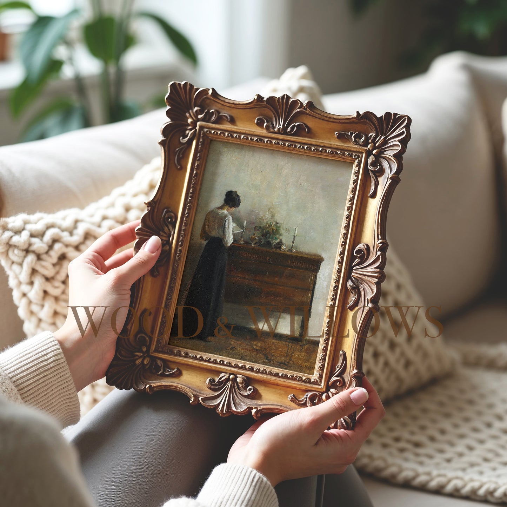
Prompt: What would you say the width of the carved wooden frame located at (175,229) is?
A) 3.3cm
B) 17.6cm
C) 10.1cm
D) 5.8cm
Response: B)

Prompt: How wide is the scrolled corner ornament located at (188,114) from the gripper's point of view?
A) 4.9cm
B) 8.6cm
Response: A)

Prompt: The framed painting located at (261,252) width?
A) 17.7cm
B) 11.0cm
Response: A)

